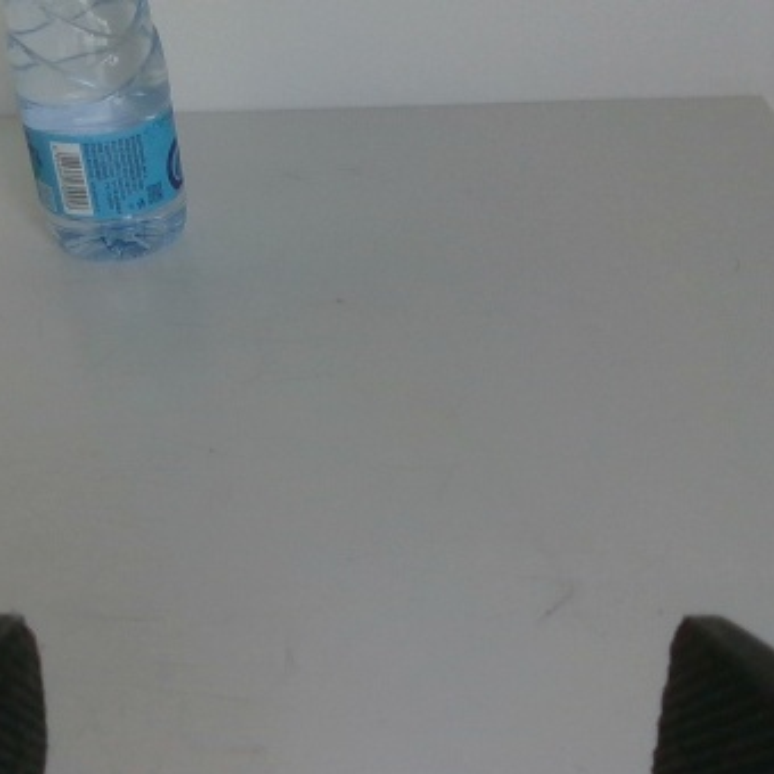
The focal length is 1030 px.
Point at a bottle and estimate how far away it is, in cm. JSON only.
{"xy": [85, 53], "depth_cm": 41.5}
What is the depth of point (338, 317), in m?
0.425
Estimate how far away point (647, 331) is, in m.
0.406
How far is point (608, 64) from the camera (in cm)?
57.4
